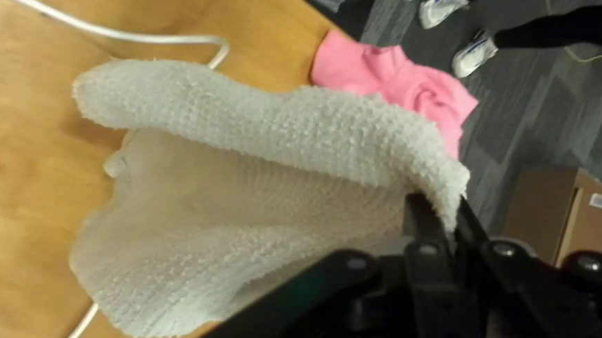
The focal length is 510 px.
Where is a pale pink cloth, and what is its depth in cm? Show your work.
Position in the image: (356, 67)
Edge pixels: (319, 45), (463, 121)
Size in the image = √((463 − 319)² + (121 − 45)²) = 163 px
True size ≈ 16.9 cm
Distance = focal length × true size / size in the image = 510 × 16.9 / 163 = 52.9 cm
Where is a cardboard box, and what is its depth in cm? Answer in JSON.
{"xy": [563, 210], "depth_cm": 194.6}
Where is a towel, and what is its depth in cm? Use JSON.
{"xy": [294, 191], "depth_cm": 19.4}
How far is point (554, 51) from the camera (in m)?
2.172
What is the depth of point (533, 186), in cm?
205.4
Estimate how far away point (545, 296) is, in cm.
10.1
